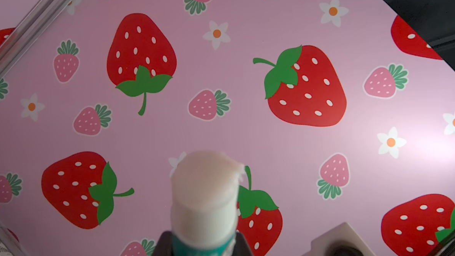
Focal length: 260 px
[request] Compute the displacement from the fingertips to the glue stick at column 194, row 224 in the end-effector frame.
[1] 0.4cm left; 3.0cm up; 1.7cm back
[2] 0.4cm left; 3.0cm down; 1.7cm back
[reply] [1] 0.4cm left; 3.0cm up; 1.7cm back
